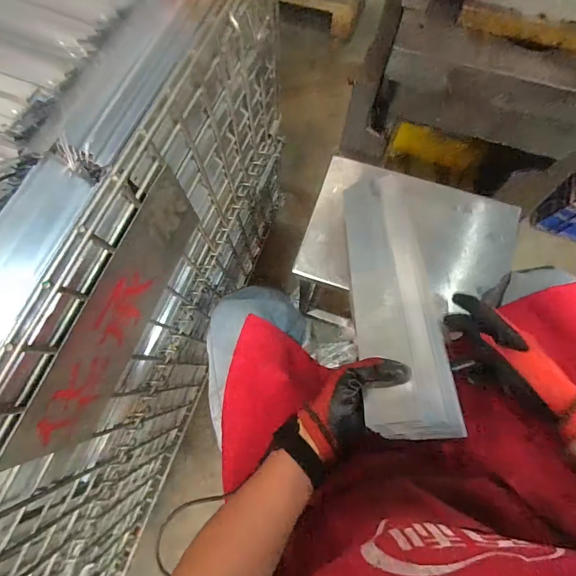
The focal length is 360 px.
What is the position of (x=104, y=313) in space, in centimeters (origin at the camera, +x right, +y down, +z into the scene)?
(-18.4, 2.3, 36.5)

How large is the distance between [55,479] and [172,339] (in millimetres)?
241

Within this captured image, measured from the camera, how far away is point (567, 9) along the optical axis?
0.45 metres

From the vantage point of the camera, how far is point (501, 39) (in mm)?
477

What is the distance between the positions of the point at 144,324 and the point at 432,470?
385mm

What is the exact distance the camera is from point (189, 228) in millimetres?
479

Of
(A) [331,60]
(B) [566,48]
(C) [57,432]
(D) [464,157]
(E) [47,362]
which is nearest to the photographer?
(E) [47,362]

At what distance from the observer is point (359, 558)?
9.94 inches

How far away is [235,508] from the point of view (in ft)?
1.16

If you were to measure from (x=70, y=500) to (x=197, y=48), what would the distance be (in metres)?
0.55

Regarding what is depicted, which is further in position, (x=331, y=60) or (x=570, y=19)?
(x=331, y=60)

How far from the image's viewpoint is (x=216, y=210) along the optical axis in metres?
0.57

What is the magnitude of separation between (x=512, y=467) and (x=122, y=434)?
1.675ft

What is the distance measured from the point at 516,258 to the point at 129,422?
138.5 cm

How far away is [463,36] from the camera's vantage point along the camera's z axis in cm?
48.6

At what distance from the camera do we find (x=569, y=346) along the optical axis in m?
0.43

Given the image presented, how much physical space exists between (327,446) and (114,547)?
2.045ft

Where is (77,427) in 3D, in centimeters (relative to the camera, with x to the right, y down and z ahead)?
(-23.2, 15.1, 41.4)

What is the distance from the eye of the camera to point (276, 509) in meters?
0.36

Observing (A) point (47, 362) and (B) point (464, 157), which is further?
(B) point (464, 157)

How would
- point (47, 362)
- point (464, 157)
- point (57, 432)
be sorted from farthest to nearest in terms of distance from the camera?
point (464, 157) > point (57, 432) > point (47, 362)

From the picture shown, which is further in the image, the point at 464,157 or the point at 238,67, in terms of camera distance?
the point at 464,157

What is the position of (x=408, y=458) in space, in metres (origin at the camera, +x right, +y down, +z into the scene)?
(0.141, 0.197, 0.451)
